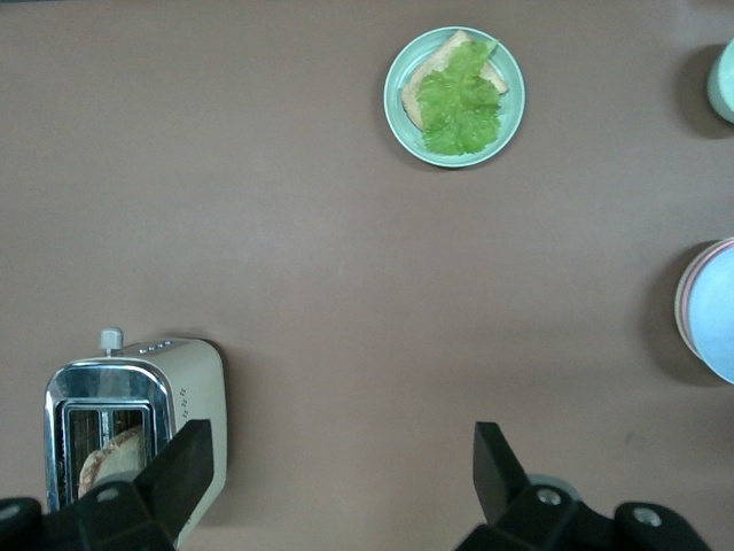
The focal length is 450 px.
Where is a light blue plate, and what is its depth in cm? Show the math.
Position in the image: (712, 292)
Edge pixels: (711, 258), (711, 369)
Size in the image = 369 - 258 = 111 px
Actual size ~ 15.4 cm
Depth = focal length * actual size / size in the image = 450 * 15.4 / 111 = 62.4 cm
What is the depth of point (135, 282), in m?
0.677
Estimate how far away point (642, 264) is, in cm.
64.9
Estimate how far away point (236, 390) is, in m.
0.676
